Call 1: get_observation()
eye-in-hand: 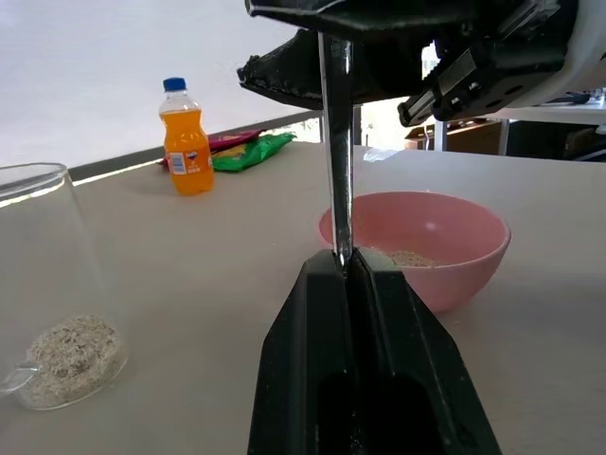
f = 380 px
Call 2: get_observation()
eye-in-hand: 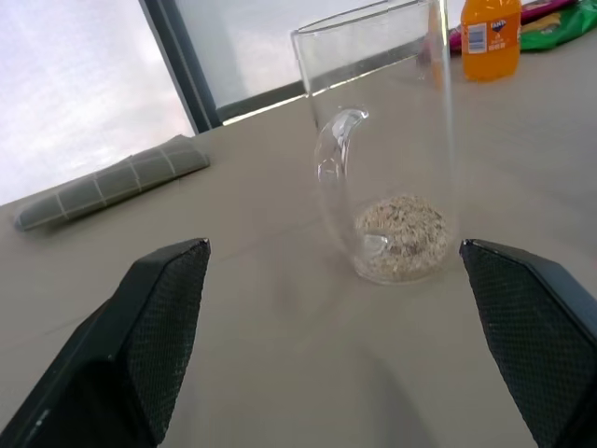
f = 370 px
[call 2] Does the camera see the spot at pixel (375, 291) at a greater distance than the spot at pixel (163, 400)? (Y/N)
Y
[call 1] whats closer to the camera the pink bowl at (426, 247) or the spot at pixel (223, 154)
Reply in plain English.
The pink bowl at (426, 247) is nearer the lens.
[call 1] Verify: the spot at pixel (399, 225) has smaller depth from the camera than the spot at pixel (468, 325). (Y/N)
N
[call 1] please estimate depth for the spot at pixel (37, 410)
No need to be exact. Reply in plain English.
Close to 20 cm.
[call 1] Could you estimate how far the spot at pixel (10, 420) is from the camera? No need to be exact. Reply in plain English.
About 20 cm.
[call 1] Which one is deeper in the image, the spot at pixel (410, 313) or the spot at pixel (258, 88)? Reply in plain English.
The spot at pixel (258, 88) is more distant.
